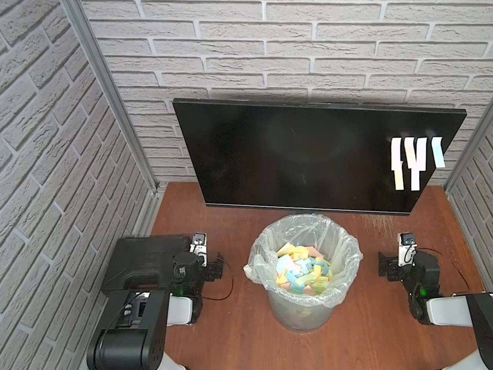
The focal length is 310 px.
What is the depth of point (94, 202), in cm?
89.0
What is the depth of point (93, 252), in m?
0.89
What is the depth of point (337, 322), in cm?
88.9
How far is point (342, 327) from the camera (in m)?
0.89
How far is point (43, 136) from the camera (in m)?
0.70
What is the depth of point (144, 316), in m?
0.49
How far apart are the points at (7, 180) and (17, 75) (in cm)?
21.3
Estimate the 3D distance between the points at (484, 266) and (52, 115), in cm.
132.6
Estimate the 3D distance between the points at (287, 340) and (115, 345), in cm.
50.1
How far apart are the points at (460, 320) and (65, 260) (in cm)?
90.4
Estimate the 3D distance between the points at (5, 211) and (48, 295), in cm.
22.7
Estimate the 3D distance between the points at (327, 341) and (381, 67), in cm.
79.9
